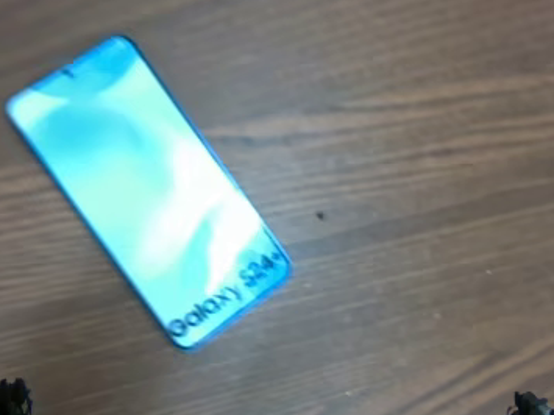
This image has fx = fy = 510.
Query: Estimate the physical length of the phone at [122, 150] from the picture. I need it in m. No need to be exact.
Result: 0.16 m
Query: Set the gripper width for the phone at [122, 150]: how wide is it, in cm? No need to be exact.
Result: 7 cm
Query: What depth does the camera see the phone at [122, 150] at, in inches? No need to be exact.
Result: 10 in
